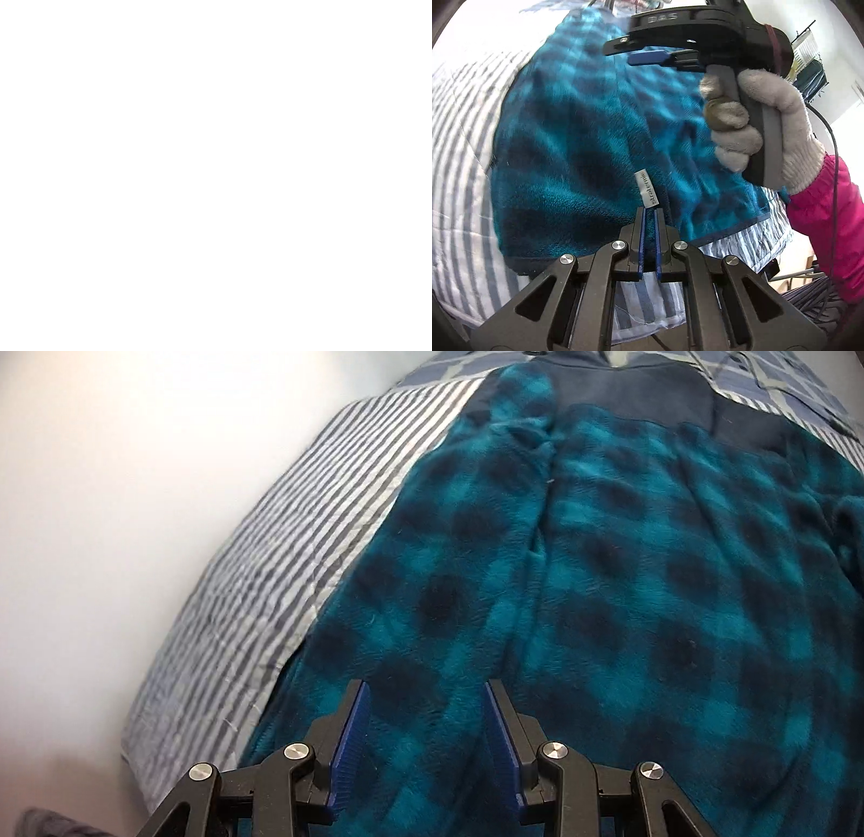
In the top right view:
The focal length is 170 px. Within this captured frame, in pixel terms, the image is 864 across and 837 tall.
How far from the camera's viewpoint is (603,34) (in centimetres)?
23.3

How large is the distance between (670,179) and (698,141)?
0.085 m

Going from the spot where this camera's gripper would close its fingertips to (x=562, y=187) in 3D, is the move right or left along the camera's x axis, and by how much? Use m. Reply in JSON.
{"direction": "left", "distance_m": 0.063}

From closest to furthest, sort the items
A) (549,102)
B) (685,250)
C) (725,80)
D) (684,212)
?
1. (685,250)
2. (725,80)
3. (549,102)
4. (684,212)

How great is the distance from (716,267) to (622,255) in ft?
0.157

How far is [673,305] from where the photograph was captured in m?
0.121

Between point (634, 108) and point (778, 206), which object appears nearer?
point (634, 108)

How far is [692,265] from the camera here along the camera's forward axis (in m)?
0.065

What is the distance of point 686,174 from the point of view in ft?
0.616

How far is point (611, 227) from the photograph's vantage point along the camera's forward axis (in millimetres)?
120

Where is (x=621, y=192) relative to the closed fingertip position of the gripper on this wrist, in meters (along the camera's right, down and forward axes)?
(-0.022, -0.016, 0.003)

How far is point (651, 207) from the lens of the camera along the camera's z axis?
14.0 cm

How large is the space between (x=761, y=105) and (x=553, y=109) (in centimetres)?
17.4

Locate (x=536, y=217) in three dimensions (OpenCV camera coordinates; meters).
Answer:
(-0.078, 0.033, 0.093)

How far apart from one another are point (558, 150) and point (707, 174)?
17.4 cm

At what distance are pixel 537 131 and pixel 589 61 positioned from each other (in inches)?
5.42

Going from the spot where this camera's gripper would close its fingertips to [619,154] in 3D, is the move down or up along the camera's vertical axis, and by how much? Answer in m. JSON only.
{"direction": "up", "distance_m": 0.049}

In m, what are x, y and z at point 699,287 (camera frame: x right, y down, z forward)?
(0.020, 0.046, 0.051)

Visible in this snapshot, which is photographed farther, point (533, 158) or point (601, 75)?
point (601, 75)

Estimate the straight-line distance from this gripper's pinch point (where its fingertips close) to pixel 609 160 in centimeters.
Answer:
5.4

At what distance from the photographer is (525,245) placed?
8.3 centimetres

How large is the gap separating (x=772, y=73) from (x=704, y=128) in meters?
0.165

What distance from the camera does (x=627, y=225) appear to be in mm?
103

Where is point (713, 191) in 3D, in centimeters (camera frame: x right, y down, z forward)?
(8.3, 2.8, 19.9)

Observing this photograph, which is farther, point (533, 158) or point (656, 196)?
point (656, 196)

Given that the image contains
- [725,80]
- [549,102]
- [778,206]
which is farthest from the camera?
[778,206]

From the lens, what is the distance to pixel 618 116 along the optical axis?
0.163 metres
